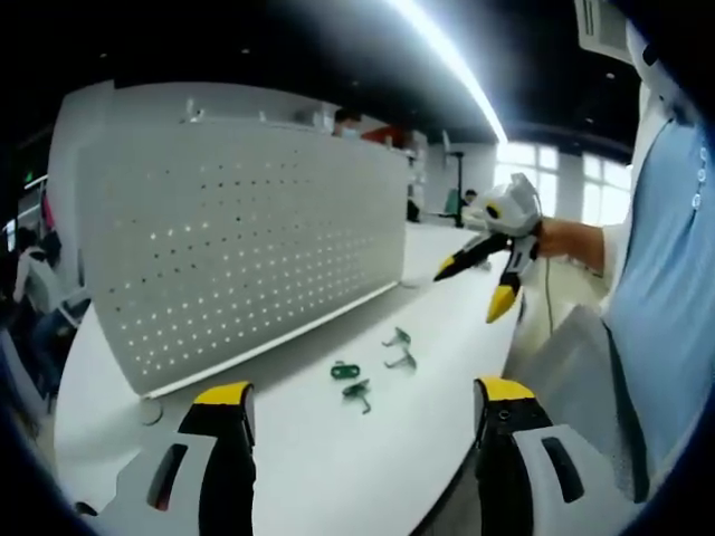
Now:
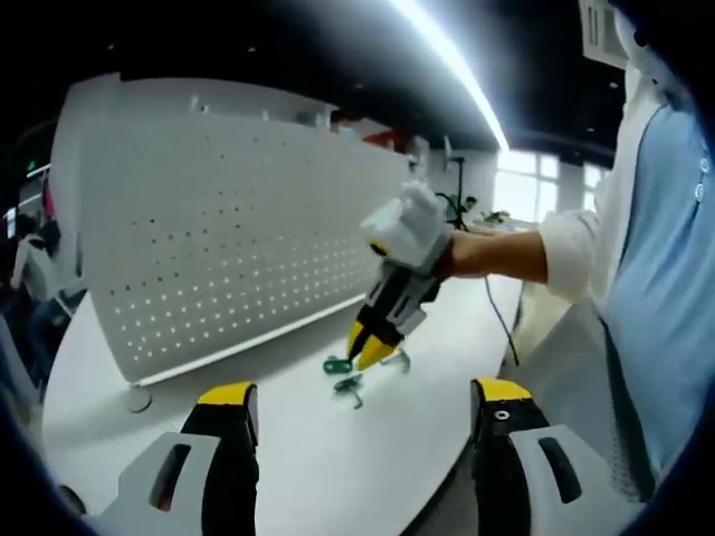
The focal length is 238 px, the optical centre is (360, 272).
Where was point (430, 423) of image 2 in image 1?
[437, 426]
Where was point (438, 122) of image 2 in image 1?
[437, 118]
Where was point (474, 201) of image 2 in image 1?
[474, 194]
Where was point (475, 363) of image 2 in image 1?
[480, 363]
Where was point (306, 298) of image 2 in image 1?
[311, 303]
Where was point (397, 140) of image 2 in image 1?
[395, 136]
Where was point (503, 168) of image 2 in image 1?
[502, 160]
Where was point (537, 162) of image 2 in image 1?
[536, 153]
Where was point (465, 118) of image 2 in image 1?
[463, 112]
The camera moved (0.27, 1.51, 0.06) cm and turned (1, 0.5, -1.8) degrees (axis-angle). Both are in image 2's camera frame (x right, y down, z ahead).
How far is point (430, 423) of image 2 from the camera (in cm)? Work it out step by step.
Same point in image 1: (437, 426)
Lens distortion: too large to triangulate
Depth by eye ~ 23.6 cm
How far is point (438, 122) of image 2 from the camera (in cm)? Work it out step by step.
Same point in image 1: (437, 118)
Lens distortion: too large to triangulate
Depth by eye ~ 369.6 cm
